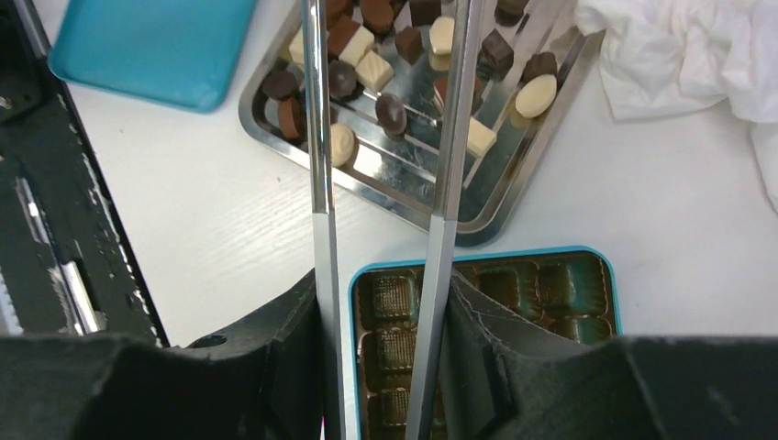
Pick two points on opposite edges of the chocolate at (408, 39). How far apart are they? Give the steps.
Real size ~ 2.8 cm
Edges: (408, 27), (408, 61)
Size in pixels = 61 - 27 = 34 px
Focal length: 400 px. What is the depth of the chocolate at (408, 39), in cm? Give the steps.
Depth = focal length * real size / size in pixels = 400 * 2.8 / 34 = 32.9 cm
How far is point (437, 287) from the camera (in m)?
0.10
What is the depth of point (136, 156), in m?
0.37
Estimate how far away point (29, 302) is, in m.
0.36
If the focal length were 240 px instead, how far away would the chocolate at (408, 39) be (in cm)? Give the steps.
Depth = focal length * real size / size in pixels = 240 * 2.8 / 34 = 19.8 cm
